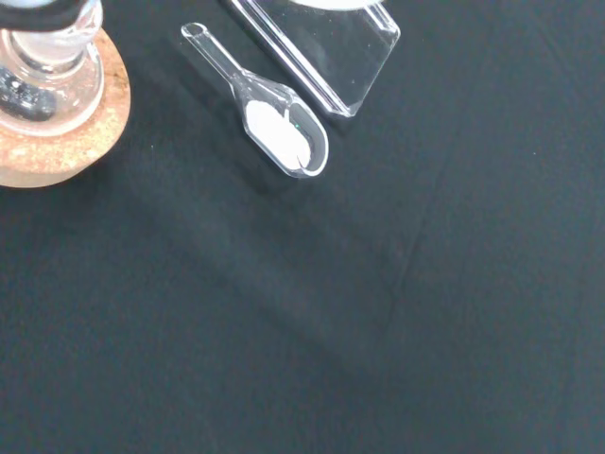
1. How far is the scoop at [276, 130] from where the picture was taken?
32.9 centimeters
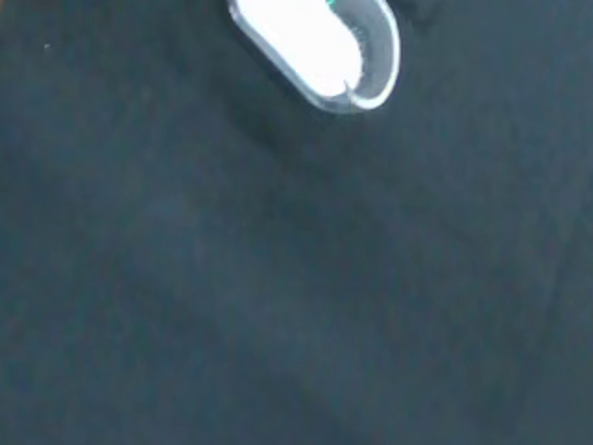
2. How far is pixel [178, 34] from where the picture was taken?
29.9 centimeters
